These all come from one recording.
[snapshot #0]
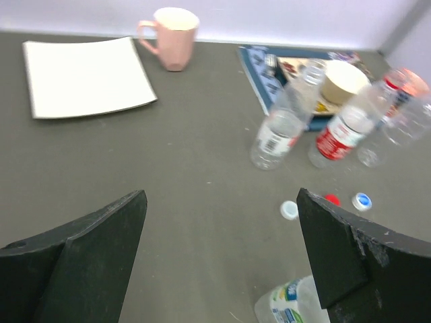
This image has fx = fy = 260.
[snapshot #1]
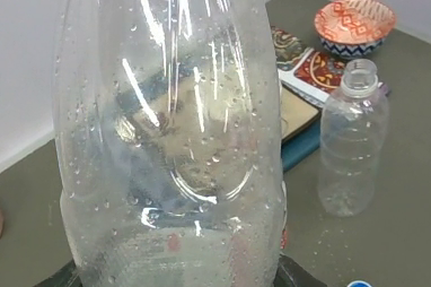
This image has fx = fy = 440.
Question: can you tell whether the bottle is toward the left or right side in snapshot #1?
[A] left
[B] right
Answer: B

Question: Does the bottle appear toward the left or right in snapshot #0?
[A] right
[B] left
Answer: A

